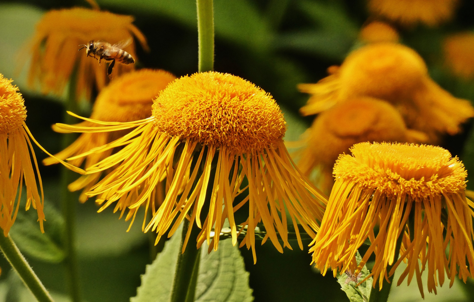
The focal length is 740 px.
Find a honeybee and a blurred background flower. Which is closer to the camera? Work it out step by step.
Honeybee: pixel (109, 52), depth: about 19.8 cm
Blurred background flower: pixel (66, 46), depth: about 22.0 cm
Compare the depths: 19.8 < 22.0
Closer: honeybee
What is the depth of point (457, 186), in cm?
15.1
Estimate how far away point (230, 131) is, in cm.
15.6
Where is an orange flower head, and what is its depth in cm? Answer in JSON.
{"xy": [210, 163], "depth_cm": 15.6}
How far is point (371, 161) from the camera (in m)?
0.154
